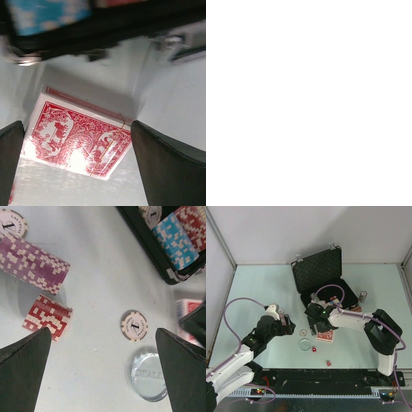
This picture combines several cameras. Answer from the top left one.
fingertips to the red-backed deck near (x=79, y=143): 1.6 centimetres
